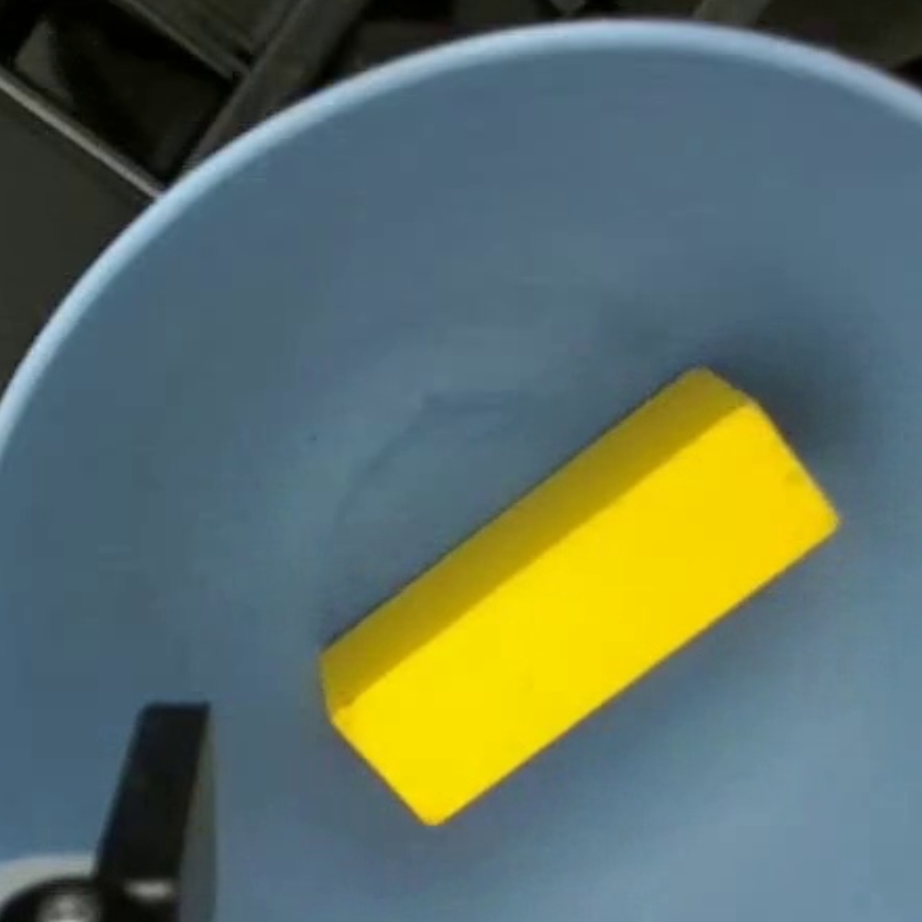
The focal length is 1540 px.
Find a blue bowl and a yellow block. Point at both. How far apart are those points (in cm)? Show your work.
Blue bowl: at (571, 210), depth ~ 21.9 cm
Yellow block: at (673, 518), depth ~ 23.5 cm
Gap in the image plane ~ 4.7 cm
Depth gap = 23.5 - 21.9 = 1.6 cm
Distance = sqrt(gap in the image plane**2 + depth gap**2) = sqrt(4.7**2 + 1.6**2) = 5.0 cm
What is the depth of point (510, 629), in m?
0.239
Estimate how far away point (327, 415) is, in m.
0.251
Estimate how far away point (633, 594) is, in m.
0.238
